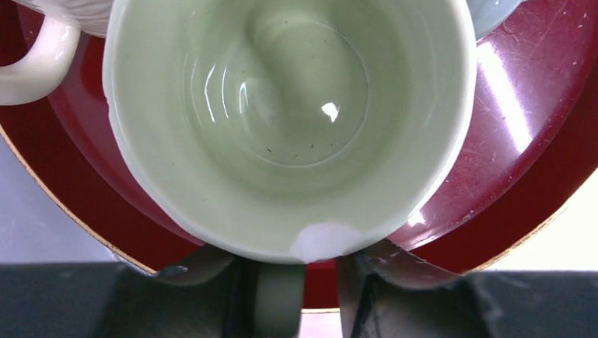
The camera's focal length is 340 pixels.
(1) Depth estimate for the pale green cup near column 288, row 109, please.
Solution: Close to 6.2 in.
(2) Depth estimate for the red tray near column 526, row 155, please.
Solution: Close to 6.5 in.
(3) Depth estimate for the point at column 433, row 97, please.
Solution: Close to 3.6 in.
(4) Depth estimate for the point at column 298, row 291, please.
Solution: Close to 3.7 in.
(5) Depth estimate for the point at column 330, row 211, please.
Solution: Close to 3.9 in.
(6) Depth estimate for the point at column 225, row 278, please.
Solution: Close to 2.6 in.
